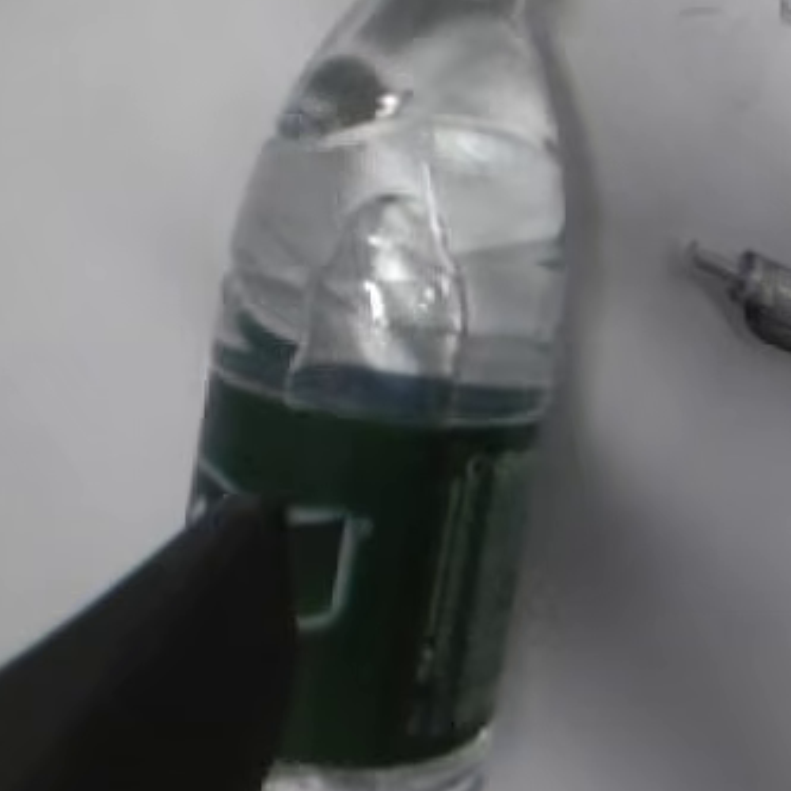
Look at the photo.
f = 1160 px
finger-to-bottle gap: 7 centimetres
